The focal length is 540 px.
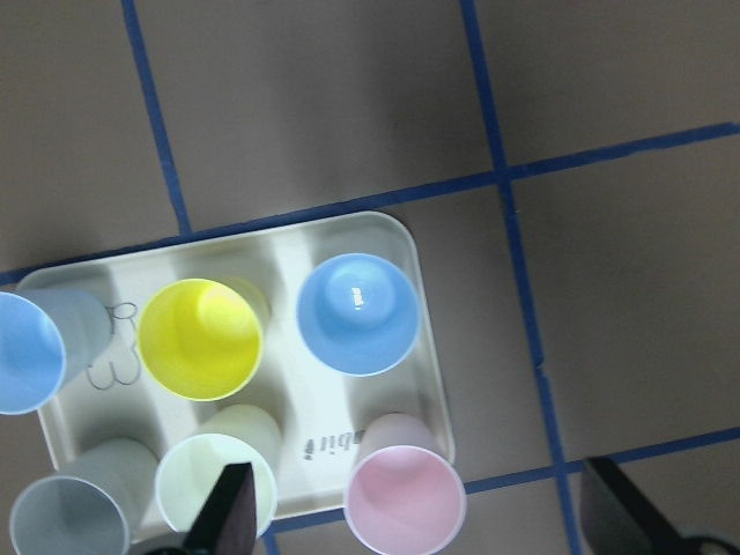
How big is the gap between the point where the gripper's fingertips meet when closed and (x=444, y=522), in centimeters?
20.2

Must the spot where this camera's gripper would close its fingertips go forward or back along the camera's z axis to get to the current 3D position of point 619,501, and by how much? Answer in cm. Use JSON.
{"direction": "back", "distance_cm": 3.9}

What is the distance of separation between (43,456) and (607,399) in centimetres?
43.3

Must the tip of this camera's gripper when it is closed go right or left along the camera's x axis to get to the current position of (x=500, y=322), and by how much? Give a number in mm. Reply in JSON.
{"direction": "right", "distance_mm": 82}

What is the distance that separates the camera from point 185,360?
35.6 cm

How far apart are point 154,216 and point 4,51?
0.513 ft

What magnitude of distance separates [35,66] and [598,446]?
499mm

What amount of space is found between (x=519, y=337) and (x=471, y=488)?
12.3 cm

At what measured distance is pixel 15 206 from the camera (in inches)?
15.39

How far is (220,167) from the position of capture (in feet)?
1.272

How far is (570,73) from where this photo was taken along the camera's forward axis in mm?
378

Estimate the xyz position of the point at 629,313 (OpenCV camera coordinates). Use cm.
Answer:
(19.0, 2.5, 39.7)

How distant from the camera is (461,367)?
1.316 ft

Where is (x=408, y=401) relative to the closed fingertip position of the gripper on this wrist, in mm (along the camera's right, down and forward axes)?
(14, 35, 244)

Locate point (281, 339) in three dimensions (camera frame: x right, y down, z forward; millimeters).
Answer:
(-68, 44, 398)

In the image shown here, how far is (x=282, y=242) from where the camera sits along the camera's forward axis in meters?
0.389

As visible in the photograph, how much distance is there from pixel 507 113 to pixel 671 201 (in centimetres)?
13.5

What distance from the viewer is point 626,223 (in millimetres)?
390

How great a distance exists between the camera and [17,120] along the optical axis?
38.4 cm

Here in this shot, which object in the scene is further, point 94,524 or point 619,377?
point 619,377

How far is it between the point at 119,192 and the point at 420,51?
0.239 metres

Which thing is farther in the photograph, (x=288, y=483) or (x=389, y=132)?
(x=288, y=483)

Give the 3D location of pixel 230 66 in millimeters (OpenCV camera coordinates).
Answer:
(-101, -151, 380)

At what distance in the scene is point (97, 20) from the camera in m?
0.377
